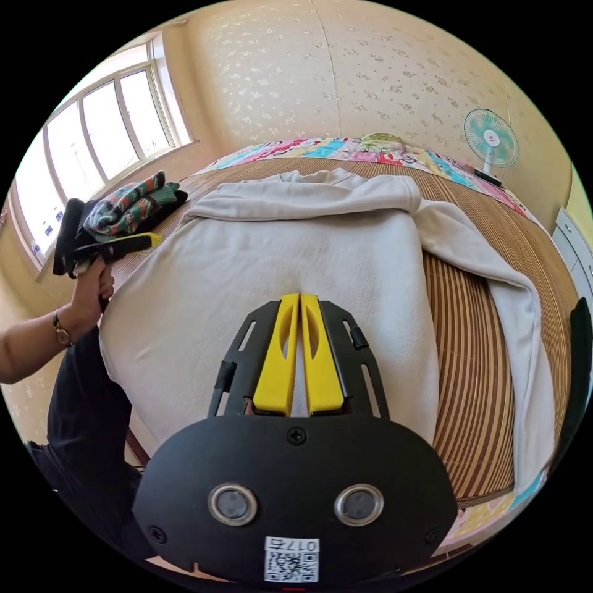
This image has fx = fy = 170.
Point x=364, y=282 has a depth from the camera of 19.4 cm.
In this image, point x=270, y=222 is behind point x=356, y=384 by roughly 24.7 cm.
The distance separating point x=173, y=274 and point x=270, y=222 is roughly 21.0 cm.
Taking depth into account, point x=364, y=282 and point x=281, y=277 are 10.6 cm apart.
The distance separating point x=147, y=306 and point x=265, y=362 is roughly 30.1 cm.
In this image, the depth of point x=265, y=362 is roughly 7.5 cm.
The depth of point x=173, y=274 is 27.7 cm.
